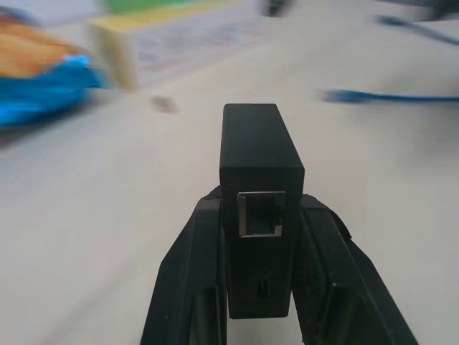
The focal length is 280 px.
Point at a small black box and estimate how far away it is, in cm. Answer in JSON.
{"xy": [259, 208], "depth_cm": 6.9}
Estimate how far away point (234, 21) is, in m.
0.387
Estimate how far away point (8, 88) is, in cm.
20.3
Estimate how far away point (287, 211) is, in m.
0.069
